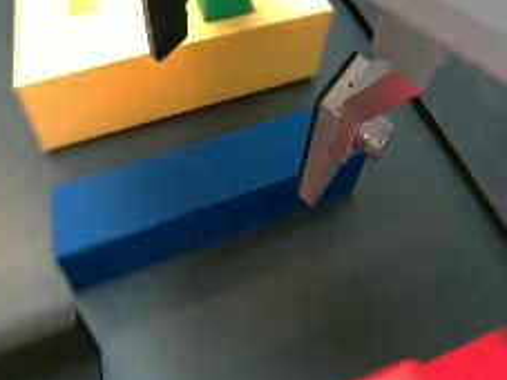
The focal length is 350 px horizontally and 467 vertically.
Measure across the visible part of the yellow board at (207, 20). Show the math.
True size ≈ 23.3 cm
Edge pixels: (16, 20), (329, 20)
Apparent size = 329 − 16 = 313 px
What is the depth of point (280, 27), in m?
0.26
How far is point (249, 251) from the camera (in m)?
0.23
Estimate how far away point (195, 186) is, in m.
0.21
